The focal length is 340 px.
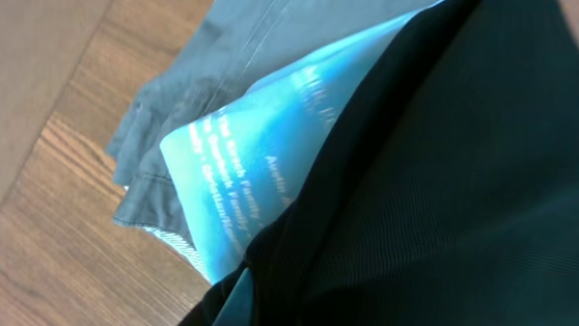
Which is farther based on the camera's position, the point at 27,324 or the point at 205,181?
the point at 27,324

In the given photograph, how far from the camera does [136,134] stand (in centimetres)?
22.7

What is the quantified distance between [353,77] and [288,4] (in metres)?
0.076

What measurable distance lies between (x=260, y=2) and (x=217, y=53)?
0.045 m

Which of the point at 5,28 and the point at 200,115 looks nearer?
the point at 200,115

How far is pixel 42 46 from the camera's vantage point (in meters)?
0.291

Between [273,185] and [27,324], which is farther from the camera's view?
[27,324]

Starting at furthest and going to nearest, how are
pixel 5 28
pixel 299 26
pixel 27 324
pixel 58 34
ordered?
1. pixel 27 324
2. pixel 58 34
3. pixel 5 28
4. pixel 299 26

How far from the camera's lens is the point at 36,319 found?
1.079 ft

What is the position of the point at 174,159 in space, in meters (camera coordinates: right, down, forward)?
(-0.065, -0.002, 0.190)

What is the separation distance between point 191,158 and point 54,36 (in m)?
0.219

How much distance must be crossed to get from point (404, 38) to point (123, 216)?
0.205m

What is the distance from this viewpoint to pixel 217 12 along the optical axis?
0.787 feet

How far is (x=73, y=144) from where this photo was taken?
12.98 inches

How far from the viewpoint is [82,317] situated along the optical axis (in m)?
0.319

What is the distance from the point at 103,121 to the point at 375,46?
27.0 cm

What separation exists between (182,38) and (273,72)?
0.157 meters

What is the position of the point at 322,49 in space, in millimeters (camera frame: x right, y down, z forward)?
(19, -65, 194)

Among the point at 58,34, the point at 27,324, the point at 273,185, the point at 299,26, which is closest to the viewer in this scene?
the point at 273,185

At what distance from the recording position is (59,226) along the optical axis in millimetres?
328

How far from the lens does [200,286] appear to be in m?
0.298

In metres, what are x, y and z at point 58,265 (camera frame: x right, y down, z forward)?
(-0.232, 0.103, 0.327)

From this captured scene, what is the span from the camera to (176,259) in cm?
30.3
